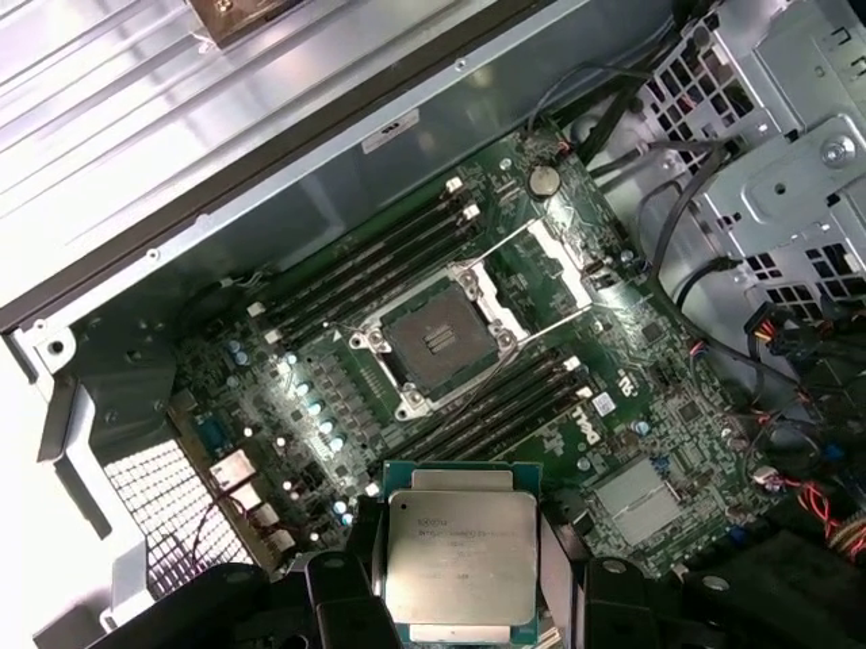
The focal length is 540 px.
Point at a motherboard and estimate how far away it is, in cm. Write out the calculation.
Pixel: (485, 323)
Edges: (280, 537), (662, 305)
Apparent size = sqrt((662 - 280)^2 + (537 - 305)^2) = 447 px
Actual size ≈ 28.8 cm
Distance from the camera = focal length * actual size / apparent size = 540 * 28.8 / 447 = 34.8 cm
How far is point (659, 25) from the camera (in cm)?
33.4
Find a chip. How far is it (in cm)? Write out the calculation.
Pixel: (440, 338)
Edges: (398, 365), (480, 315)
Apparent size = sqrt((480 - 398)^2 + (365 - 315)^2) = 96 px
Actual size ≈ 6.2 cm
Distance from the camera = focal length * actual size / apparent size = 540 * 6.2 / 96 = 34.9 cm
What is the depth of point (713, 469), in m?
0.355
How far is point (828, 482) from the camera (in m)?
0.326
